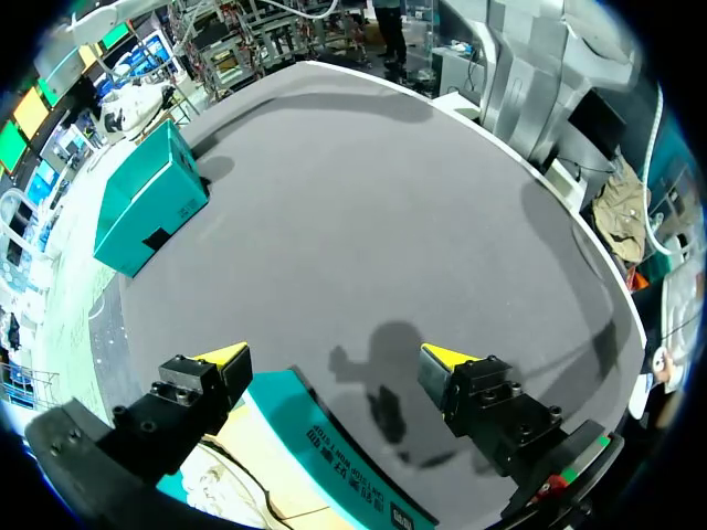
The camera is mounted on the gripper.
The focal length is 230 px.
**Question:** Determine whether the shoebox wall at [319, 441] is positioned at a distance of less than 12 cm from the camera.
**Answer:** No

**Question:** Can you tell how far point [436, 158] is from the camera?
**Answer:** 41.3 cm

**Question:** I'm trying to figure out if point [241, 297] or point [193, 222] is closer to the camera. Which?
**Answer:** Point [241, 297]

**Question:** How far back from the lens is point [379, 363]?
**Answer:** 29.0 cm

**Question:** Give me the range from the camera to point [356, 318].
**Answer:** 31.7 cm

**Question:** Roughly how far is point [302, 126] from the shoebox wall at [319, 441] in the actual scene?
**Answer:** 62.7 cm

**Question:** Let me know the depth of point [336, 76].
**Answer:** 63.4 cm

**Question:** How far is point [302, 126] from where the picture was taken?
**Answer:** 50.9 cm

